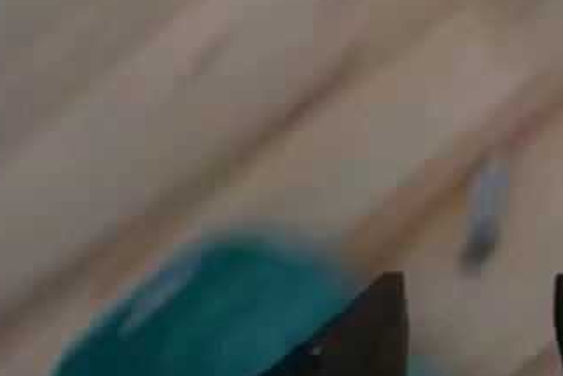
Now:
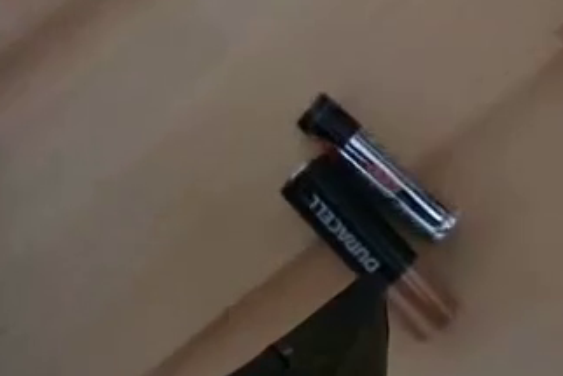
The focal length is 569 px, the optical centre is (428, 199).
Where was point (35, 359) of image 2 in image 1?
[530, 302]
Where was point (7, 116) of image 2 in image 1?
[522, 165]
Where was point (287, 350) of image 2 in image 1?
on the gripper
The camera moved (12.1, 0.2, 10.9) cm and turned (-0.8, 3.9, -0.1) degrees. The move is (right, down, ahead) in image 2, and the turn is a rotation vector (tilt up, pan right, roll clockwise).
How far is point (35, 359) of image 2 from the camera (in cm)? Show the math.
In image 1: (530, 302)
Lens distortion: small
Without the rotation = (530, 302) rotated by (0.8, -3.9, 0.1) degrees = (490, 293)
Parallax in x = 490 − 35 = 455 px
Pixels from centre = 490 − 428 = 62 px
Depth = (focal length × move right − pixels from centre × move ahead) / parallax = (569 × 12.1 − 62 × 10.9) / 455 = (6884.9 − 675.8) / 455 = 6209.1 / 455 = 13.6 cm
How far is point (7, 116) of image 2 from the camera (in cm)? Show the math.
In image 1: (522, 165)
Lens distortion: too large to triangulate
Depth ≈ 13.0 cm
